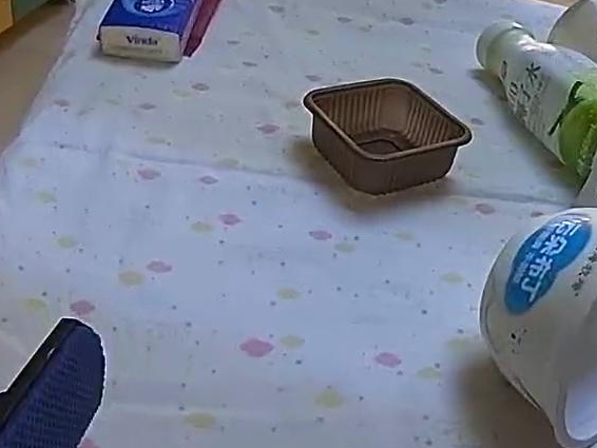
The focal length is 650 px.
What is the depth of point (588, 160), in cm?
33.1
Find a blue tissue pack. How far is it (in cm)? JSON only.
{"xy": [150, 16], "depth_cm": 37.8}
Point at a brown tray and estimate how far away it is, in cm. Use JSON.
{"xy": [384, 135], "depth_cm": 36.2}
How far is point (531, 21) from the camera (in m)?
0.501
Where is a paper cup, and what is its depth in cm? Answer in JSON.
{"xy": [572, 287], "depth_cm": 19.4}
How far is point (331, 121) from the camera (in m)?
0.312
